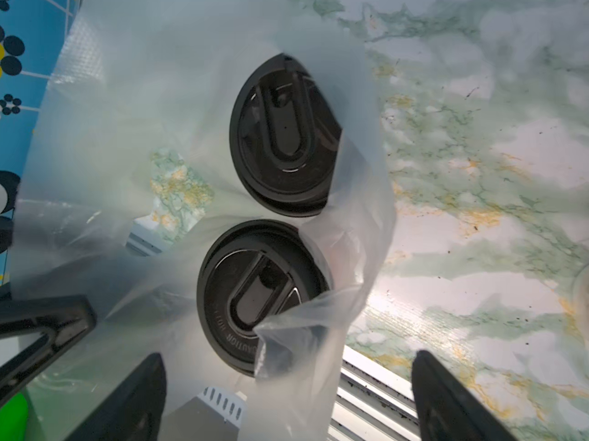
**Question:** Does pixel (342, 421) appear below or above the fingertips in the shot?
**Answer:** below

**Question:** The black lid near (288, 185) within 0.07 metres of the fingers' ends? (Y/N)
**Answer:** N

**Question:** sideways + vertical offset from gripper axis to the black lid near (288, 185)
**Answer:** 0.004 metres to the right, 0.020 metres up

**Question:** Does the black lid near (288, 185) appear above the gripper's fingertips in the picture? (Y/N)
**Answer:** Y

